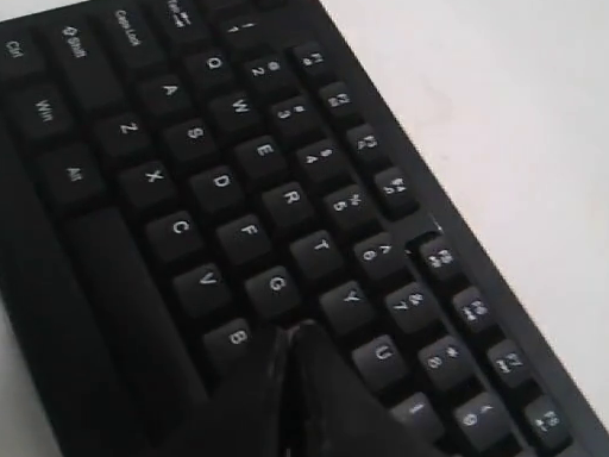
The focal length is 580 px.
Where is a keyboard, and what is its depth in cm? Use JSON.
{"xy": [189, 169], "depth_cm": 19.1}
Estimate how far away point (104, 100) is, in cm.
19.3
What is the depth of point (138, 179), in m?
0.185
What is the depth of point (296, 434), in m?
0.101
